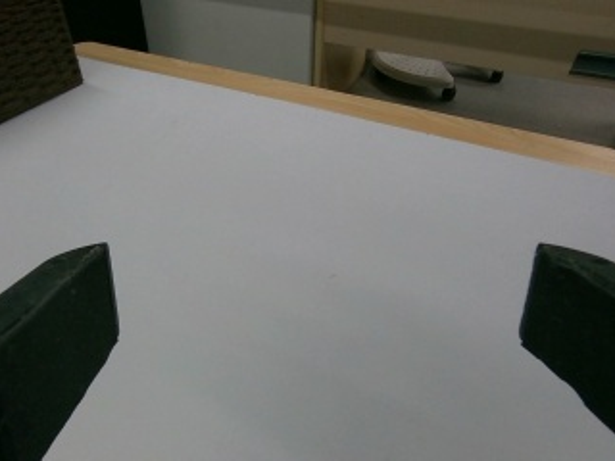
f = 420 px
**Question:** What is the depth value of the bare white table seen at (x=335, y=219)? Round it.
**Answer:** Around 33 centimeters.

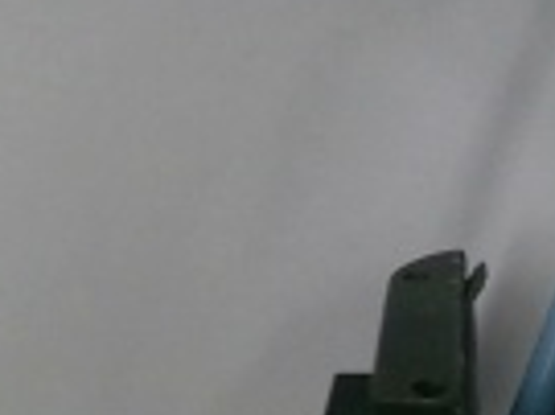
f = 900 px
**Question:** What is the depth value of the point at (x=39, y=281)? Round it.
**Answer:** Around 14 centimeters.

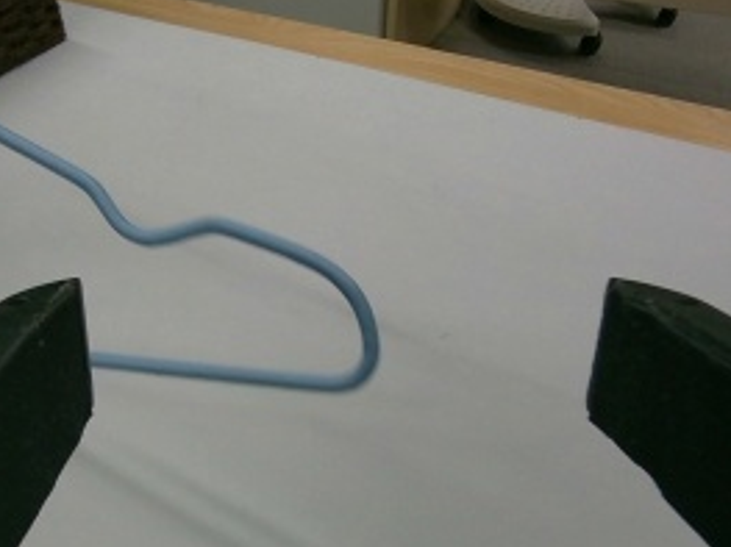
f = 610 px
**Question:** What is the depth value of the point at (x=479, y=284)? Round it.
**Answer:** Around 31 centimeters.

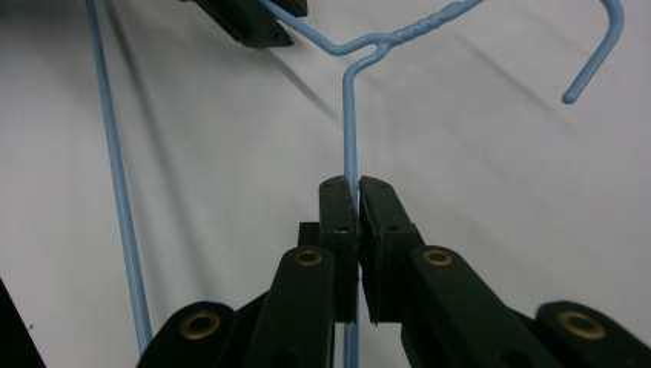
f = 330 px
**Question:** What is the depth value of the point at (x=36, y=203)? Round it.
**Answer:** Around 15 centimeters.

